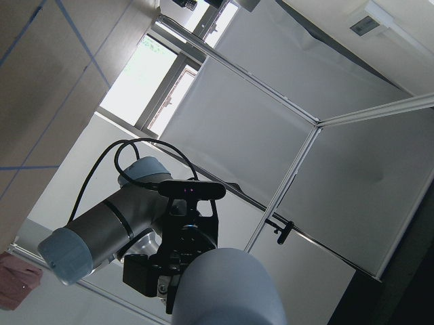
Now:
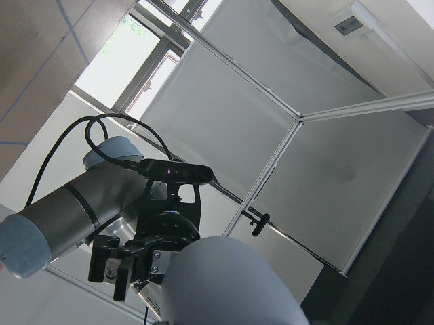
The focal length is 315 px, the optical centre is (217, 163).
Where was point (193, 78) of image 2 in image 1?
[211, 91]
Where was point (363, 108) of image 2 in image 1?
[381, 111]
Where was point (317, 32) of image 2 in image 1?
[332, 35]
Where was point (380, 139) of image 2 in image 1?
[407, 138]
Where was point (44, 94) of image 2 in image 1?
[71, 120]
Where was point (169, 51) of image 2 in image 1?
[187, 66]
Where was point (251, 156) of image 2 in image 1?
[273, 163]
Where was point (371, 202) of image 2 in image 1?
[401, 203]
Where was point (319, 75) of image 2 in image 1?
[337, 77]
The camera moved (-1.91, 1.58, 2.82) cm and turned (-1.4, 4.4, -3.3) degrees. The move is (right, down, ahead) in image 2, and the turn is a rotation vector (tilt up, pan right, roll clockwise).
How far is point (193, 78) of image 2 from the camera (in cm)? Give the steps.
In image 1: (211, 91)
Lens distortion: small
Corrected for the turn = (211, 91) rotated by (1.4, -4.4, 3.3) degrees = (191, 82)
Parallax in y = 82 - 78 = 4 px, too small to triangulate
Depth ≈ 260.9 cm
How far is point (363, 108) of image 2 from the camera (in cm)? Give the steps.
In image 1: (381, 111)
Lens distortion: small
Corrected for the turn = (381, 111) rotated by (1.4, -4.4, 3.3) degrees = (355, 114)
Parallax in x = 355 - 363 = -8 px, too small to triangulate
Depth ≈ 112.0 cm
